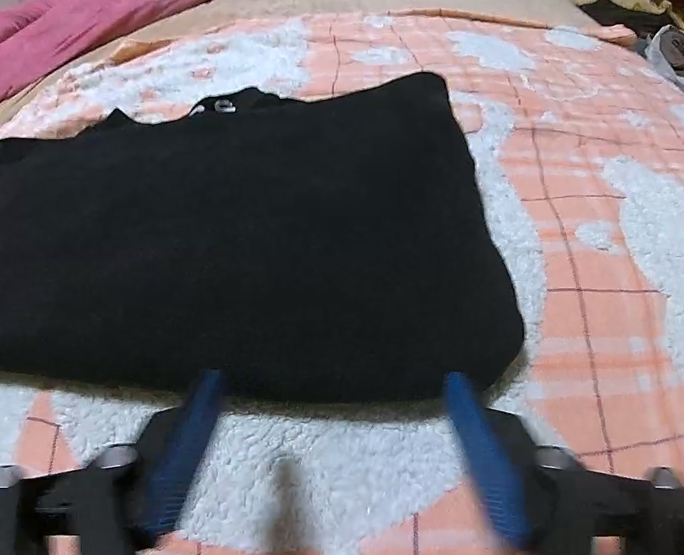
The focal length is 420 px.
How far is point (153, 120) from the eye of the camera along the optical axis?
33.9 cm

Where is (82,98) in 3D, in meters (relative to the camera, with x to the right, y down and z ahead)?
(-0.339, -0.233, 0.424)

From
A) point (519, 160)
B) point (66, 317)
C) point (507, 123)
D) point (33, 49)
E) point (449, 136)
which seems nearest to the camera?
point (66, 317)

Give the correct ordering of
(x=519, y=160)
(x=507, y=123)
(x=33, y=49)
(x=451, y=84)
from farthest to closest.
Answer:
(x=33, y=49)
(x=451, y=84)
(x=507, y=123)
(x=519, y=160)

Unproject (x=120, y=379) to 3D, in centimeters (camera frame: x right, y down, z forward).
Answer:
(-9.9, 4.6, 16.1)

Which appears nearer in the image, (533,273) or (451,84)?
(533,273)

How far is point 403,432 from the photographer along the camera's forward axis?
147 millimetres

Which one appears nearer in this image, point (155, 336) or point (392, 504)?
point (392, 504)

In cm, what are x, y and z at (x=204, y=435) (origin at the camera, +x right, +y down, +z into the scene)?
(-3.2, 3.8, 8.9)

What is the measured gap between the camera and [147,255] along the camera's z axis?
0.631ft

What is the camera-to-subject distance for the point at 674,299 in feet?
0.55

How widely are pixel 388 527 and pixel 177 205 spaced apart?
190mm

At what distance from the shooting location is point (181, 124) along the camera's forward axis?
0.28m

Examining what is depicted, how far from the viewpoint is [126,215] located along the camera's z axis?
217 mm

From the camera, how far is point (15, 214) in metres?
0.24

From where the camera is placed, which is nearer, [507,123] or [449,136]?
[449,136]

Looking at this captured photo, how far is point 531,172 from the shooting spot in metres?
0.24

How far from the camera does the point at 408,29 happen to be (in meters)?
0.46

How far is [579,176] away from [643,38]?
1465 mm

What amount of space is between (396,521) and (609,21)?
1.63 meters

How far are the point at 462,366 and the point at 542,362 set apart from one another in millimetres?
40

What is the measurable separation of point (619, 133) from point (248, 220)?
0.981ft

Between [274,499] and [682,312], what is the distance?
21.4 cm
